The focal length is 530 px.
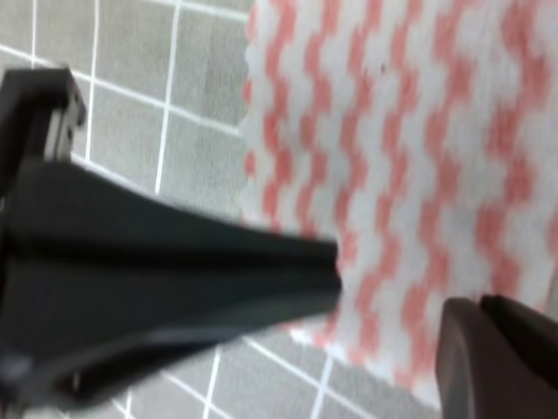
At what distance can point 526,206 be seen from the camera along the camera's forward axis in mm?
136

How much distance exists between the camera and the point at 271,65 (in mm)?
176

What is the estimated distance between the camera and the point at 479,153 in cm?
14.1

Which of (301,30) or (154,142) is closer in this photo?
(301,30)

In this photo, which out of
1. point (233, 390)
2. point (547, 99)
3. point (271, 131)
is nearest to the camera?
point (547, 99)

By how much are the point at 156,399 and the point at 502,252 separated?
173 millimetres

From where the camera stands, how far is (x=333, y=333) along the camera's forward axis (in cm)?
18.0

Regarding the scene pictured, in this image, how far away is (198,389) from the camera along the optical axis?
22.9 centimetres

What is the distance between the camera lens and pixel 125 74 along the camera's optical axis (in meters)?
0.223

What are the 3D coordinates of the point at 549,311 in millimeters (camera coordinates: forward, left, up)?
(137, -72, -22)

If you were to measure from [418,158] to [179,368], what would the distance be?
0.143 meters

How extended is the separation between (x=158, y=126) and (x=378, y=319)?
0.117 m

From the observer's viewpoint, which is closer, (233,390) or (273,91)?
(273,91)

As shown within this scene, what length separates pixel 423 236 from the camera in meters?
0.154

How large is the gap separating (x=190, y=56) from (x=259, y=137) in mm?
44

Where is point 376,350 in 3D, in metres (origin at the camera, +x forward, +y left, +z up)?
(0.171, -0.034, -0.040)

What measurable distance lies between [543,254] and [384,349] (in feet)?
0.186

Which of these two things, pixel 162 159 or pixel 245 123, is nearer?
pixel 245 123

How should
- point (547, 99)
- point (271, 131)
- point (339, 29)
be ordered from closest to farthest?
point (547, 99), point (339, 29), point (271, 131)

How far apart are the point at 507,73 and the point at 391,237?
0.055 meters

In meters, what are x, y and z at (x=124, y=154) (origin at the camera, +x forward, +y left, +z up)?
(0.233, 0.064, 0.031)

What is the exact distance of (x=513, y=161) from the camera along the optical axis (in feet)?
0.448

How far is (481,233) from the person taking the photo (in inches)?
5.68
